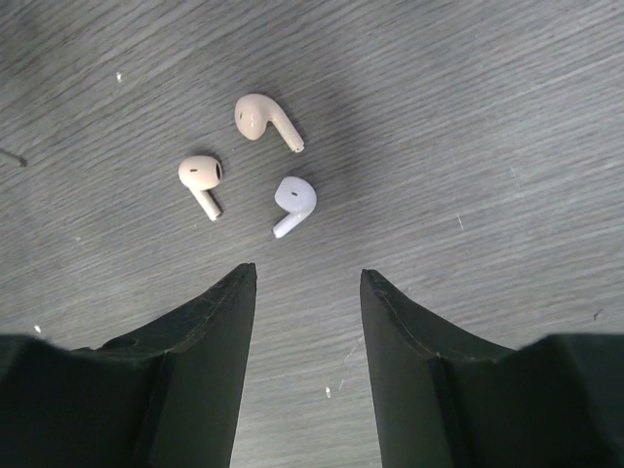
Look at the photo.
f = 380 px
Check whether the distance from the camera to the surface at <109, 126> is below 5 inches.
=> no
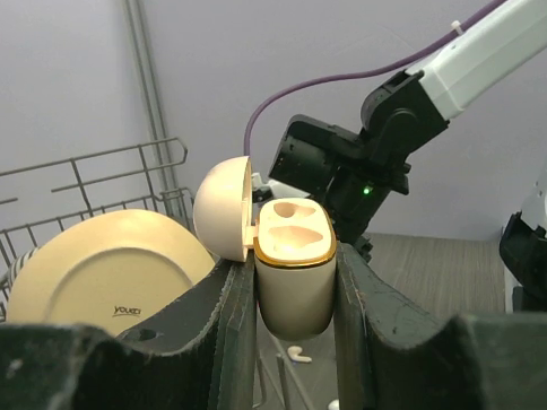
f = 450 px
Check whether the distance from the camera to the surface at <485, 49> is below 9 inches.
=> no
